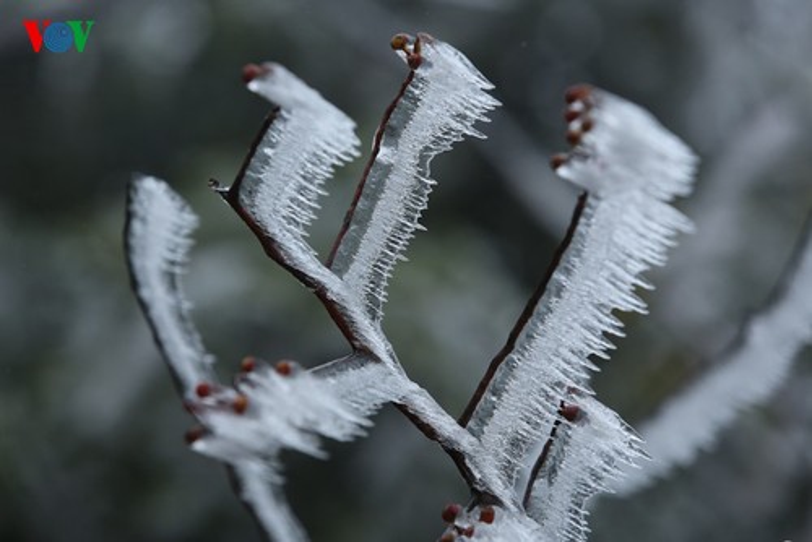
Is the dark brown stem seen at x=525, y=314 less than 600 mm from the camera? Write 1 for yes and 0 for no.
1

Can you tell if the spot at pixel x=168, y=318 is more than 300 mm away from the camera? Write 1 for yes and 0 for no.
1

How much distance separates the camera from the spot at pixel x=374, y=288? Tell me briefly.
Close to 338 mm.

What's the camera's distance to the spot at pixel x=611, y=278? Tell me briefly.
Roughly 305 mm.

